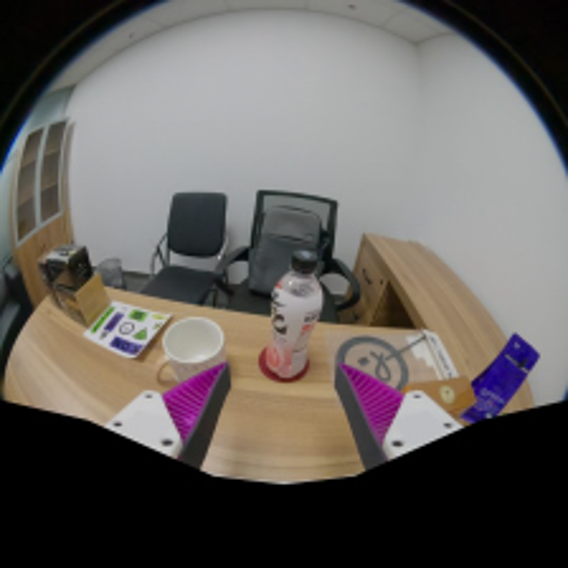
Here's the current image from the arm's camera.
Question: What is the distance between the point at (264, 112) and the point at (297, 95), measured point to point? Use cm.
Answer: roughly 25.1 cm

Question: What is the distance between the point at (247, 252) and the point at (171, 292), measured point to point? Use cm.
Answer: roughly 45.7 cm

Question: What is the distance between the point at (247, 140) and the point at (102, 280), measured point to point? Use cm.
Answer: roughly 155.0 cm

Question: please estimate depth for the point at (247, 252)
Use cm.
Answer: Roughly 109.3 cm.

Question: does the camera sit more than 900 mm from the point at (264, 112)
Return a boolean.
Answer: True

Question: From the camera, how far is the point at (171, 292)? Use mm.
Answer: Somewhere near 1055 mm.

